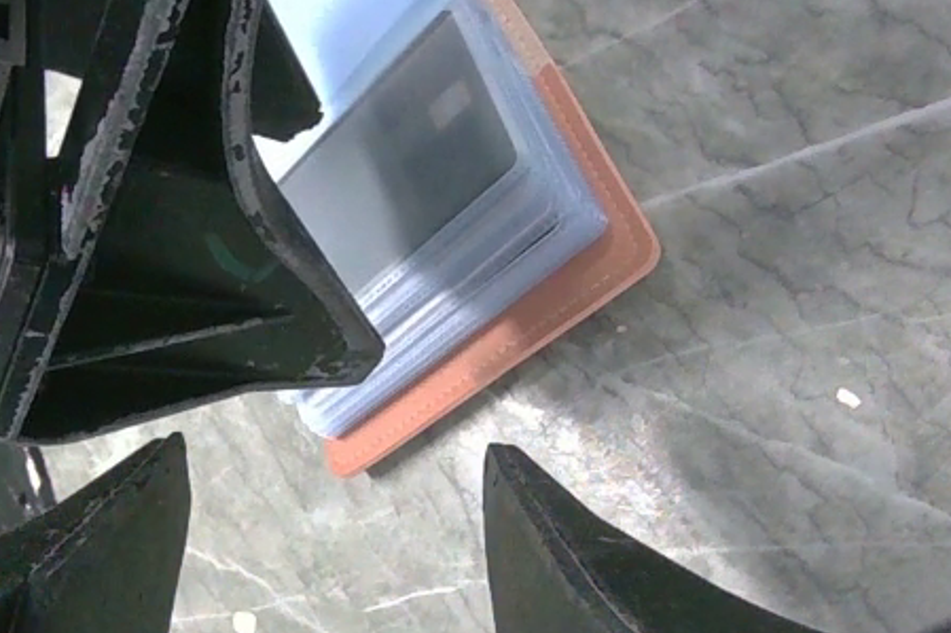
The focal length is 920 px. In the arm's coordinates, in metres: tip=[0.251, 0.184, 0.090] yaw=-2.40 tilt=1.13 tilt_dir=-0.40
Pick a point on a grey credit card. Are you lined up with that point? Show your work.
Grey credit card: at (414, 151)
Spot straight below the gripper: (577, 456)
Gap right in the picture ≈ -0.030 m
Gap up in the picture ≈ 0.072 m
Picture right, in the arm's axes = (cos(yaw), sin(yaw)) = (cos(-2.40), sin(-2.40)) = (-0.737, -0.675)
Picture up, in the arm's axes = (-sin(yaw), cos(yaw)) = (0.675, -0.737)
Move = gap right * picture right + gap up * picture up = -0.030 * (-0.737, -0.675) + 0.072 * (0.675, -0.737) = (0.071, -0.033) m
Goal = tip + move = (0.251, 0.184) + (0.071, -0.033) = (0.322, 0.151) m
Length of the move = sqrt(0.071^2 + (-0.033)^2) = 0.078 m
Lined up (within 0.02 m)? 0.078 >= 0.02, so no
